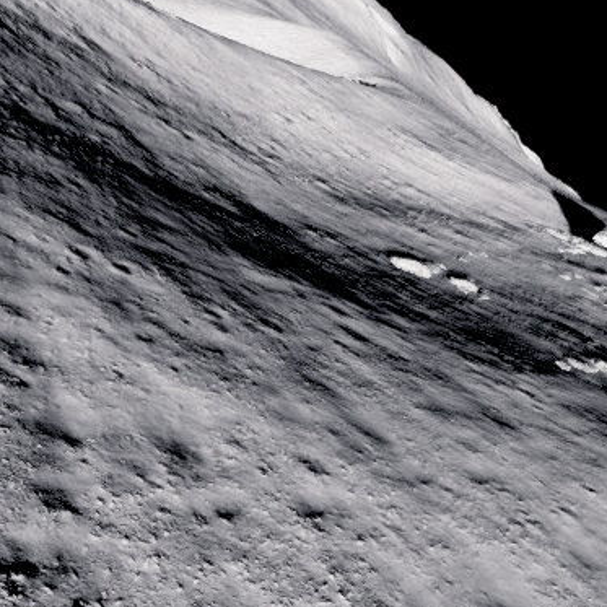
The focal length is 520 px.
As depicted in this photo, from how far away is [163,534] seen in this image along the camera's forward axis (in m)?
6.33

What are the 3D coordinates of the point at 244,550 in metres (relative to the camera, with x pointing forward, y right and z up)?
(6.60, -0.79, -3.35)

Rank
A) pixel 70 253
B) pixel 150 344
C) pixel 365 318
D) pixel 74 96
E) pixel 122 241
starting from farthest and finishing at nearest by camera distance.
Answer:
pixel 74 96, pixel 365 318, pixel 122 241, pixel 70 253, pixel 150 344

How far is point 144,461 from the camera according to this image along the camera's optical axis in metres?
7.24

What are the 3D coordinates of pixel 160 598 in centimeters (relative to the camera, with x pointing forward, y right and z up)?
(558, -168, -346)

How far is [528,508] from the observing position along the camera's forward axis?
9852 mm

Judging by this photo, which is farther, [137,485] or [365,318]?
[365,318]

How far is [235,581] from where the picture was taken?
614 cm

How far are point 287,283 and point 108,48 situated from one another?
27.1m

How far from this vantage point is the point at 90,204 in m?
14.3

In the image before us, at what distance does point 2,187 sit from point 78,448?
8577 millimetres

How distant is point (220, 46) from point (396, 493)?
154 ft

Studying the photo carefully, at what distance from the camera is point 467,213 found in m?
38.1

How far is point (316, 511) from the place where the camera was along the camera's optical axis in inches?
304

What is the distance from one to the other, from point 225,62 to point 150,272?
3778 cm

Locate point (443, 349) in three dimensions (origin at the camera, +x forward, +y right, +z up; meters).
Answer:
(15.38, 4.04, -1.40)

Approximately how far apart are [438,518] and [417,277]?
14448 mm

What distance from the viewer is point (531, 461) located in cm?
1140

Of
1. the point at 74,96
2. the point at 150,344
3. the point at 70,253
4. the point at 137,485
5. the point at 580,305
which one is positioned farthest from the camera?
the point at 580,305

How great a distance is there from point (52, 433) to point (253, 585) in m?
3.51

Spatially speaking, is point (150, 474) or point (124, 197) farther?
point (124, 197)

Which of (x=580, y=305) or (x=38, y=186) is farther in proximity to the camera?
(x=580, y=305)

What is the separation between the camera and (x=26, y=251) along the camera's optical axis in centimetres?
1081
